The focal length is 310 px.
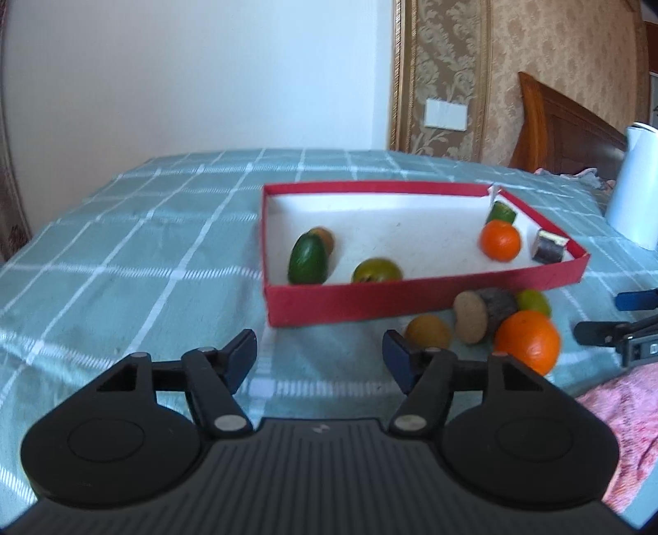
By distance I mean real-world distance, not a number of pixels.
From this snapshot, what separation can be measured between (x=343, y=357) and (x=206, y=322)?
0.094 metres

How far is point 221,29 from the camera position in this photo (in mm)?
630

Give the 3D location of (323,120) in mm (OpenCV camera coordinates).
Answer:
(9, -416, 851)

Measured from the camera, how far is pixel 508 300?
0.556ft

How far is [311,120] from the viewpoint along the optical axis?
33.14 inches

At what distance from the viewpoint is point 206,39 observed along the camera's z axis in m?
0.636

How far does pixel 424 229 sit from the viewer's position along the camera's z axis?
0.316 meters

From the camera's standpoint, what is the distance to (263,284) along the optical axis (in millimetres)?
174

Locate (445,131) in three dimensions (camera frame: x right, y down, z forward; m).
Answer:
(0.410, -0.418, 0.883)

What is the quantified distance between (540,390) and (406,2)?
38.44 inches

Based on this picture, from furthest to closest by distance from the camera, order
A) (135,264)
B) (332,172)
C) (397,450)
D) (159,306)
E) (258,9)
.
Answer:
(258,9), (332,172), (135,264), (159,306), (397,450)

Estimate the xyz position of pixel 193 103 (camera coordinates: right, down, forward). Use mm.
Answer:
(-353, -433, 722)

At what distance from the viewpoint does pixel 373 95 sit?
2.787 feet

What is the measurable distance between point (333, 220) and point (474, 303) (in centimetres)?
18.6

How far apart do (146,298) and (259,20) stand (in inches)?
32.16

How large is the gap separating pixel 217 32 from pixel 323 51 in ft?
1.022

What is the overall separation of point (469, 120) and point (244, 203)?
2.935 feet

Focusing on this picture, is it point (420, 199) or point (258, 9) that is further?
point (258, 9)

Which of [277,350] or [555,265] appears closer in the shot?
[277,350]

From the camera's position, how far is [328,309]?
0.186 m

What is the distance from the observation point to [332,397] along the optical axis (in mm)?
149

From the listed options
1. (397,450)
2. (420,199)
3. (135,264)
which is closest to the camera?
(397,450)

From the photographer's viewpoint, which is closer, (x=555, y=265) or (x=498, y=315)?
(x=498, y=315)
